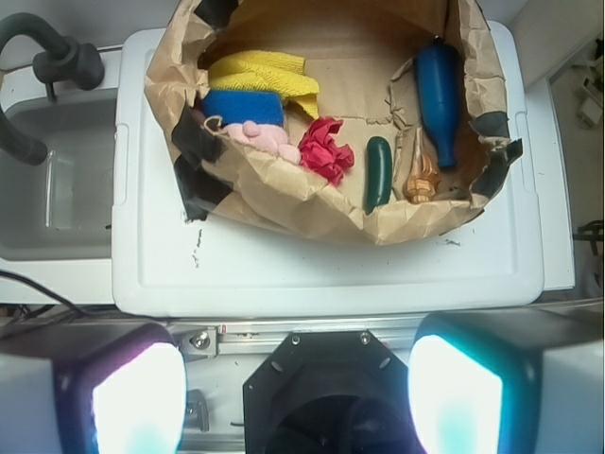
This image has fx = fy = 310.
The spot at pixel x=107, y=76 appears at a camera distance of 0.337 metres.
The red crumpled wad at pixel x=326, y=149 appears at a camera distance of 0.259 metres.
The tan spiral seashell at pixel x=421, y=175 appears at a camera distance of 0.269 metres.
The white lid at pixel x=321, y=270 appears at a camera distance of 0.289 metres.
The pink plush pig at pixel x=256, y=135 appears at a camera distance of 0.260 metres.
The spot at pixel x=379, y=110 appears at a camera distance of 0.302 metres.
